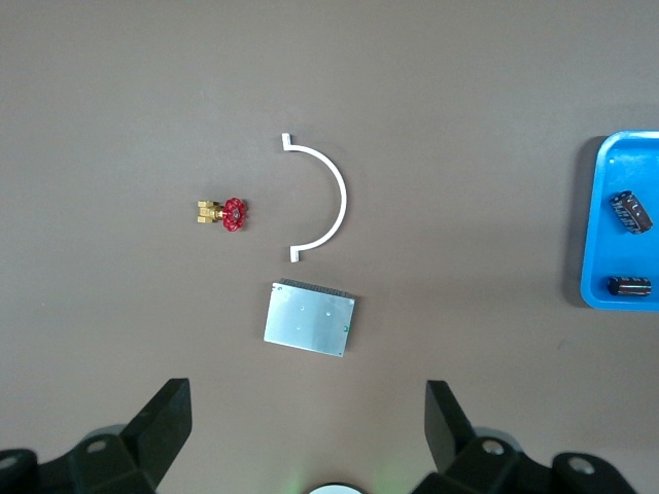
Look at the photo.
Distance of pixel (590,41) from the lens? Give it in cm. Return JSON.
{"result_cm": 56.9}

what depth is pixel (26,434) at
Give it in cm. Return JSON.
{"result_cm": 73.8}

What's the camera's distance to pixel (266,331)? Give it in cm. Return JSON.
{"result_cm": 63.6}

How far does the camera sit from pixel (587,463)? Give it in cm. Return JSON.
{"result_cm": 9.4}

